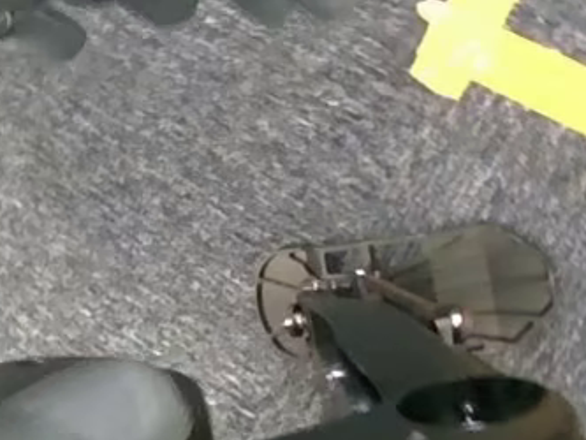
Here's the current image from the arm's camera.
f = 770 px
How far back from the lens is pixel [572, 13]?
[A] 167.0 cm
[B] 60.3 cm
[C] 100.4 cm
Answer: [B] 60.3 cm
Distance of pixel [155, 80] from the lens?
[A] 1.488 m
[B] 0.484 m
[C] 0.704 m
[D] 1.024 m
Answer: [C] 0.704 m
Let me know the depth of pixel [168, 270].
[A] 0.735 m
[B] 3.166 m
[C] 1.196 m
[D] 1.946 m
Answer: [A] 0.735 m
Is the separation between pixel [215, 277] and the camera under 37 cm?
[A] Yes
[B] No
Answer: [B] No
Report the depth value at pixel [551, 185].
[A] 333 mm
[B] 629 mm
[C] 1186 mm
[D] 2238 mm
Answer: [B] 629 mm
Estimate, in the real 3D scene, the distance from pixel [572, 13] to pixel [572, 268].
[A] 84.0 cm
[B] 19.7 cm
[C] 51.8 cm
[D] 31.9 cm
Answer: [B] 19.7 cm
